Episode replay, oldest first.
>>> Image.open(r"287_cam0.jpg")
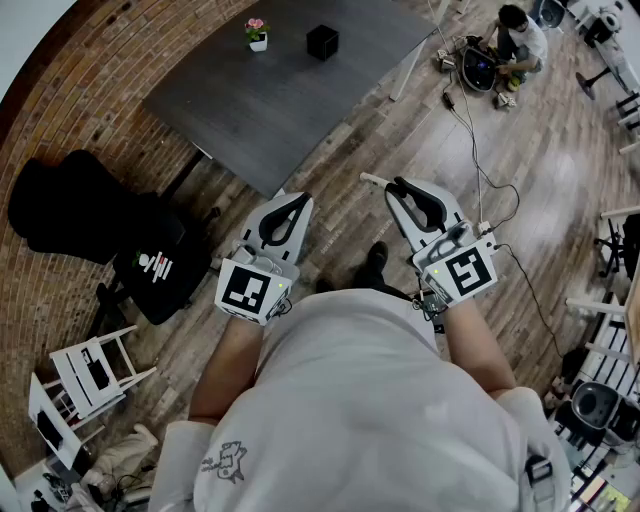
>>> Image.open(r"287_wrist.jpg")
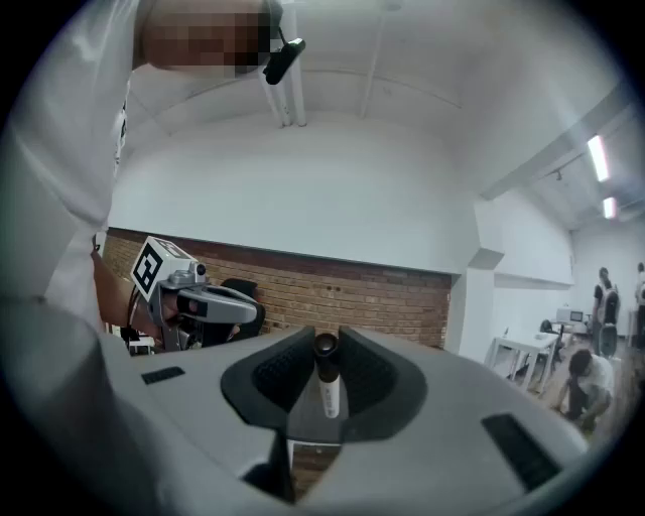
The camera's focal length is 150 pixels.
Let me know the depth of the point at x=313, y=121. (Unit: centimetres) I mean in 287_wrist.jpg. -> Around 137 centimeters
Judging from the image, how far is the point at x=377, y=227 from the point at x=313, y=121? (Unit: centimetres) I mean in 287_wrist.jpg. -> Around 139 centimeters
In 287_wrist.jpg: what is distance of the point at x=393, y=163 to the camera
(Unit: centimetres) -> Around 124 centimeters
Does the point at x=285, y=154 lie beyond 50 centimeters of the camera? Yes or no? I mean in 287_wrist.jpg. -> Yes
